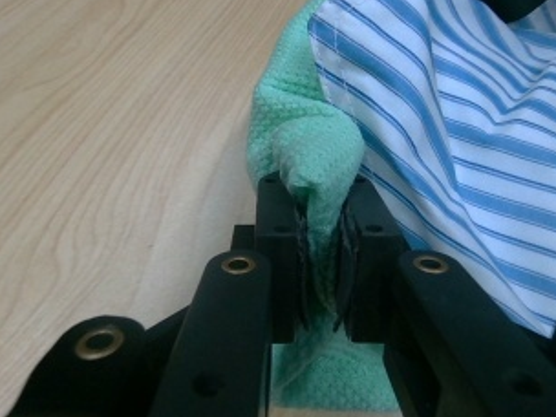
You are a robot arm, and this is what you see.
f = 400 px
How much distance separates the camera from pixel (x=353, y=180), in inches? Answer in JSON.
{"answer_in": 4.0}
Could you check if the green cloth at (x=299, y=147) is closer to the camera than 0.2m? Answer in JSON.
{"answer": true}
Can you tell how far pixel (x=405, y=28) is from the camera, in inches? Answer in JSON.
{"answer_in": 3.8}
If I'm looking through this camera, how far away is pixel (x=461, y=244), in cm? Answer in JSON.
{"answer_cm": 9.8}
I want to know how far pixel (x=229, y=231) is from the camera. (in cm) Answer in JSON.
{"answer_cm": 16.3}
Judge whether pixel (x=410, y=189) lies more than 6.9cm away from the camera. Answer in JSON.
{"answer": true}
